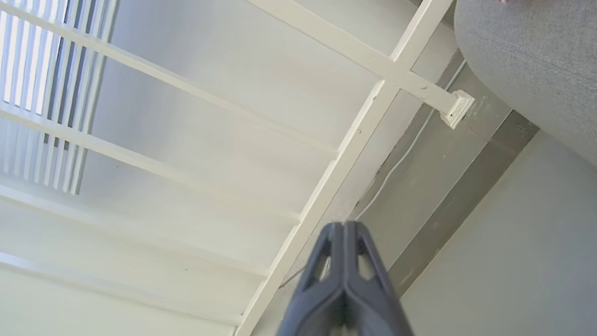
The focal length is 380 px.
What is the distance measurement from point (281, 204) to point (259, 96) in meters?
0.338

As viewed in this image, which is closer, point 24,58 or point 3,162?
point 24,58

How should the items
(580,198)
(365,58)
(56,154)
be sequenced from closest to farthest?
(580,198)
(365,58)
(56,154)

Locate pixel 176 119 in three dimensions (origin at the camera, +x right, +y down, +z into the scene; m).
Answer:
(-0.322, -0.126, 1.030)

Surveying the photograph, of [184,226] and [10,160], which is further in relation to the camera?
[184,226]

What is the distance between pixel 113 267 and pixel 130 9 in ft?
2.121

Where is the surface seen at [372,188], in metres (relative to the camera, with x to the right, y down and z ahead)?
(0.207, 0.056, 1.023)

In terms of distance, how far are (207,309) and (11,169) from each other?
59.7 cm

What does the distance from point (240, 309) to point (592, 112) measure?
1.037 metres

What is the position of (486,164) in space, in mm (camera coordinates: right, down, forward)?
(353, -7, 672)

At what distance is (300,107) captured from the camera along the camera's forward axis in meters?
1.029

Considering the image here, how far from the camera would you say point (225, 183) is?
111.9 centimetres

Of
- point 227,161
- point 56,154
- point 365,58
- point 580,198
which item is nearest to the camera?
point 580,198

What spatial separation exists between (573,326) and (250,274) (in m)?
0.712

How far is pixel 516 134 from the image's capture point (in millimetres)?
646

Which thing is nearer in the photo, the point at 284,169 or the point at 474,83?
the point at 474,83

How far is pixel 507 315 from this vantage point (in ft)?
1.792

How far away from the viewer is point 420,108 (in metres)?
0.942

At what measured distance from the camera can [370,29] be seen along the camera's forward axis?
3.154ft

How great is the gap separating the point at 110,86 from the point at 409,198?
78.6 cm

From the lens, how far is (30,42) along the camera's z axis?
76.6cm

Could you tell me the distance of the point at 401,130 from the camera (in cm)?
103.3

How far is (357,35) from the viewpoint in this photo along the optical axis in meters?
0.967
